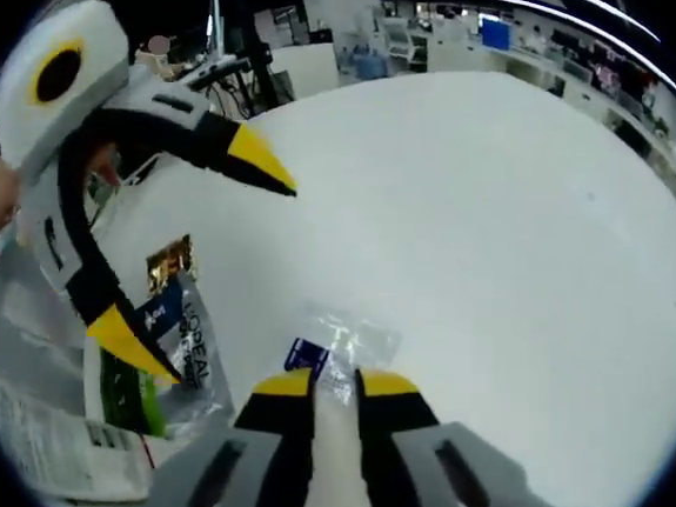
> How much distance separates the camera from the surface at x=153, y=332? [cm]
15 centimeters.
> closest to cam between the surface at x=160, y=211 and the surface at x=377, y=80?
The surface at x=160, y=211.
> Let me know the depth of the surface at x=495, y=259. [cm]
15 centimeters.
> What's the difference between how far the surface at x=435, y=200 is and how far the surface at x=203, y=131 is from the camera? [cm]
9 centimeters.
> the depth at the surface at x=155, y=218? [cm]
26 centimeters.
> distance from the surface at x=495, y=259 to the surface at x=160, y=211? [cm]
37 centimeters.
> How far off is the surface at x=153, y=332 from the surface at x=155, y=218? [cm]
18 centimeters.
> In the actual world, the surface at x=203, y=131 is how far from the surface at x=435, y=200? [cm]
17 centimeters.
